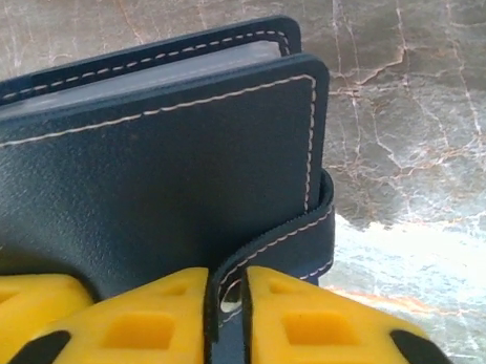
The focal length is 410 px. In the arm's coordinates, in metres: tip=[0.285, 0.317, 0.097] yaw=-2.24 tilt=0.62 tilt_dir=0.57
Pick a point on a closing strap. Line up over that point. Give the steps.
Closing strap: at (293, 244)
Where the gripper would land: (346, 177)
Gap right in the picture ≈ 0.009 m, after correcting for the viewing angle (in raw pixels, the point is left of the landing spot)
Gap up in the picture ≈ 0.007 m, after correcting for the viewing angle (in raw pixels, the point is below the landing spot)
Picture right, in the arm's axes = (cos(yaw), sin(yaw)) = (cos(-2.24), sin(-2.24)) = (-0.620, -0.784)
Picture up, in the arm's axes = (-sin(yaw), cos(yaw)) = (0.784, -0.620)
Move = gap right * picture right + gap up * picture up = 0.009 * (-0.620, -0.784) + 0.007 * (0.784, -0.620) = (0.000, -0.011) m
Goal = tip + move = (0.285, 0.317) + (0.000, -0.011) = (0.285, 0.306) m
Distance to move = sqrt(0.000^2 + (-0.011)^2) = 0.011 m
Lined up before the move (within 0.02 m)? 0.011 < 0.02, so yes
